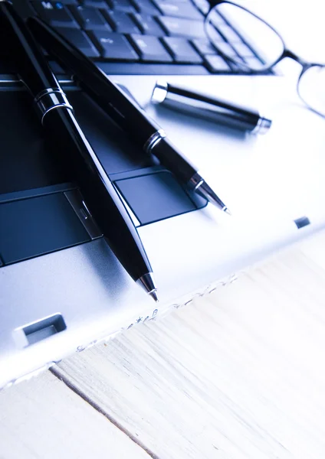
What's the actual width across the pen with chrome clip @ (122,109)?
1.1 cm

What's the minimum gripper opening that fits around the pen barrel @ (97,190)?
1.0 cm

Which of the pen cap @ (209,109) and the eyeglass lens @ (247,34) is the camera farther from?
The eyeglass lens

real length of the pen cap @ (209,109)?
5.2 cm

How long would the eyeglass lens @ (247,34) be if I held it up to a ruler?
4.5 cm

